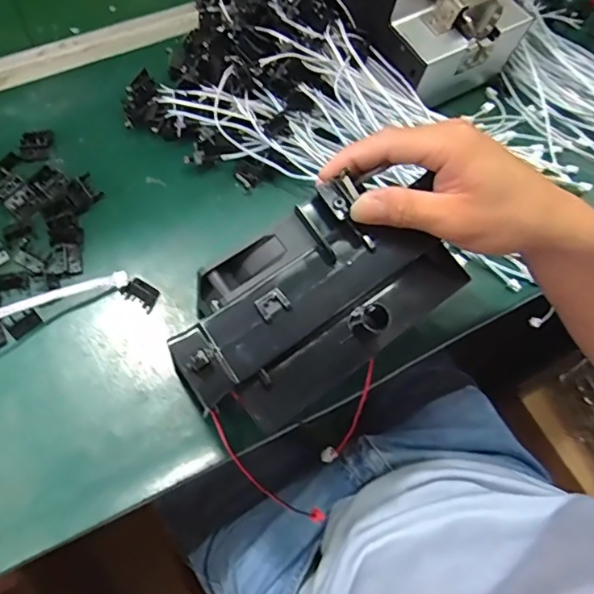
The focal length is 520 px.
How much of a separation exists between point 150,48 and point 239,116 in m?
0.139

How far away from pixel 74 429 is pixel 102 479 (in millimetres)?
41

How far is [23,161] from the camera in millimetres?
433

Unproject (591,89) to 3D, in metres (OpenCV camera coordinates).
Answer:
(0.287, -0.205, 0.518)

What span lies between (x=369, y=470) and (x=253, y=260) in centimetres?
31.6

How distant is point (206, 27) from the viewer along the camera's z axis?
0.501 meters

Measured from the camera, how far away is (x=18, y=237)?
40.9 centimetres

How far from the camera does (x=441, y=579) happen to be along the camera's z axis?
1.311ft

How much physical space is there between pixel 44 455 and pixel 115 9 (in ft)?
1.483

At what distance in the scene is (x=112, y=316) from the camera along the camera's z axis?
1.327 ft

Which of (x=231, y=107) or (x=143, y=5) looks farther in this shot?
(x=143, y=5)

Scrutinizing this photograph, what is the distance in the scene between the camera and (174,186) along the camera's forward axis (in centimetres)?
45.2

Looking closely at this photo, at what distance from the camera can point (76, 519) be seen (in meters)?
0.365

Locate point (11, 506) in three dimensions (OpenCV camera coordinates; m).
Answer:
(-0.197, 0.143, 0.361)

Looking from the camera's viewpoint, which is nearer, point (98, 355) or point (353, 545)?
point (98, 355)

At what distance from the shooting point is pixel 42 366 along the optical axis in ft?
1.276

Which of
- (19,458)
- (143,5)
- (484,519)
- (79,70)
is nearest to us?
(19,458)

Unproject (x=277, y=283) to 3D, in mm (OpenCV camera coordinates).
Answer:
(-11, -8, 287)

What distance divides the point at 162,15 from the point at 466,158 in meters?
0.412

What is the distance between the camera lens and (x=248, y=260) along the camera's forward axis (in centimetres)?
29.8

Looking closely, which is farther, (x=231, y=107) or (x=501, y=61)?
(x=501, y=61)

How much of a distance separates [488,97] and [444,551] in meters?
0.410

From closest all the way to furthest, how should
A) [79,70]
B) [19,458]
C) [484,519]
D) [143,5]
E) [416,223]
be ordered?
[416,223], [19,458], [484,519], [79,70], [143,5]
